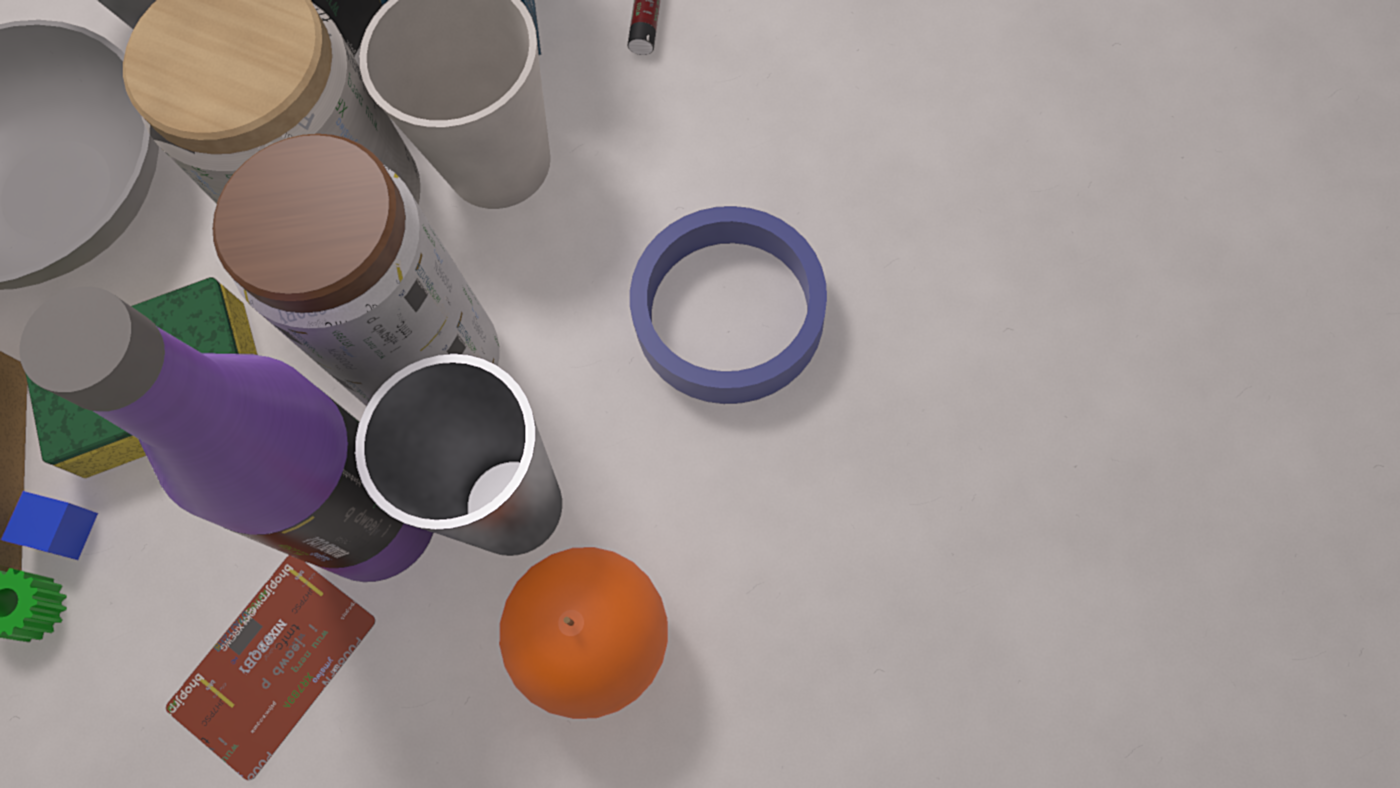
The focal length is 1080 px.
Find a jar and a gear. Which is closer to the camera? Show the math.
Jar: at (345, 262), depth ≈ 37.5 cm
Gear: at (28, 605), depth ≈ 47.8 cm
Depths: 37.5 < 47.8
Closer to the camera: jar
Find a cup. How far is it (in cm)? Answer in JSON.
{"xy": [461, 80], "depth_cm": 53.6}
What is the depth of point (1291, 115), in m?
0.54
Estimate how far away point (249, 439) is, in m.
0.34
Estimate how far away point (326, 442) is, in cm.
37.6
